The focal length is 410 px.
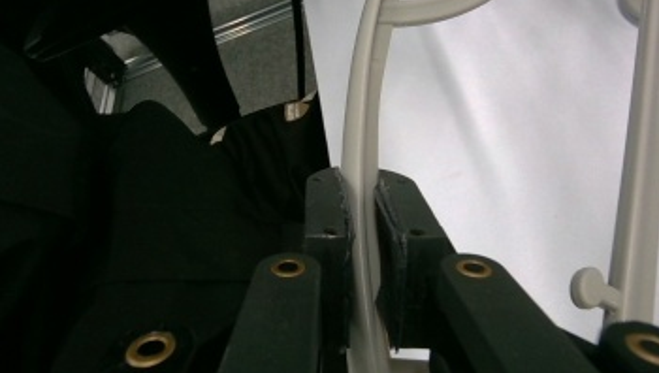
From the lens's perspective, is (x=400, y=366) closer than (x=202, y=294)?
Yes

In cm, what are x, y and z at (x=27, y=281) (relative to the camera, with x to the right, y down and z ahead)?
(-17.1, 5.4, 22.8)

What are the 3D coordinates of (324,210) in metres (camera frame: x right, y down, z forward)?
(-0.001, 0.005, 0.086)

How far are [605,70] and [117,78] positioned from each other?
1.772 metres

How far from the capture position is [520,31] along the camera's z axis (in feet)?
0.865

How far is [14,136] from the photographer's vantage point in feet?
0.797

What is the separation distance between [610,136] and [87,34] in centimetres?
48.7

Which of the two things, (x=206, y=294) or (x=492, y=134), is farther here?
(x=206, y=294)

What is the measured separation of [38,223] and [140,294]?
0.073 meters

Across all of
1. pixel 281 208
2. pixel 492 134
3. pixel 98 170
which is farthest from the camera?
pixel 281 208

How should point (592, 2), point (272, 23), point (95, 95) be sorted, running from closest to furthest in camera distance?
point (592, 2)
point (272, 23)
point (95, 95)

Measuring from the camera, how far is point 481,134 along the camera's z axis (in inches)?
9.38

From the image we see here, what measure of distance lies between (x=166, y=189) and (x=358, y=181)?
25.6 centimetres

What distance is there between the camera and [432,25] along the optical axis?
0.288m

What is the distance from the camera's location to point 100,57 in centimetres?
156.2

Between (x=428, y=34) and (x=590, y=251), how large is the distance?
17.3 cm

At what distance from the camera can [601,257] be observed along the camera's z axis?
0.192 m

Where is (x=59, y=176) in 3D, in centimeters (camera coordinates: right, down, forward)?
(-16.9, -0.7, 25.1)

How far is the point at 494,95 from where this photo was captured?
0.814ft

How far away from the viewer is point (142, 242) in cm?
28.2

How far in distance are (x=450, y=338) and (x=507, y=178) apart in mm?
176

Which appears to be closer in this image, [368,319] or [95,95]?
[368,319]

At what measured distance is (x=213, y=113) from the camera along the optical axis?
58.6 centimetres
